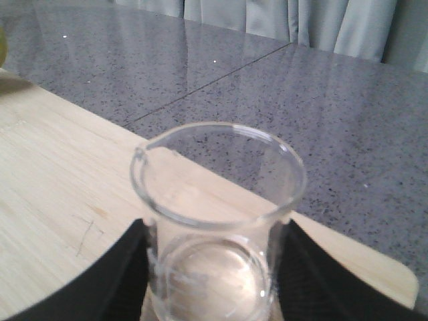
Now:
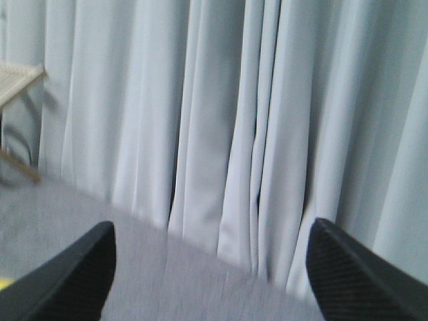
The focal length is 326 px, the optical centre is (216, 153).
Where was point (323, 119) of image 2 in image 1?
out of view
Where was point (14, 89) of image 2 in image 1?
out of view
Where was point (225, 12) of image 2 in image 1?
out of view
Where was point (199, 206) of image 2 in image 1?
out of view
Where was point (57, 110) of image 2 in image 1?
out of view
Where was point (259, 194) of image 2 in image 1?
out of view
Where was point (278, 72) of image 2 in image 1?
out of view
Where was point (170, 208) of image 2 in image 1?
out of view
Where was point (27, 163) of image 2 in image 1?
out of view
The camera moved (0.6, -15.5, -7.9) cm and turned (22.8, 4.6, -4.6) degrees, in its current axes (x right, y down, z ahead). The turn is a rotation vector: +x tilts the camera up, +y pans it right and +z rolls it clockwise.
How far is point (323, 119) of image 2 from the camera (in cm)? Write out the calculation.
Match in image 1: out of view, so can't triangulate
Estimated depth ≈ 49.9 cm
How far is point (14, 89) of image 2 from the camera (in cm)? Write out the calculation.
Match in image 1: out of view, so can't triangulate
Estimated depth ≈ 75.7 cm
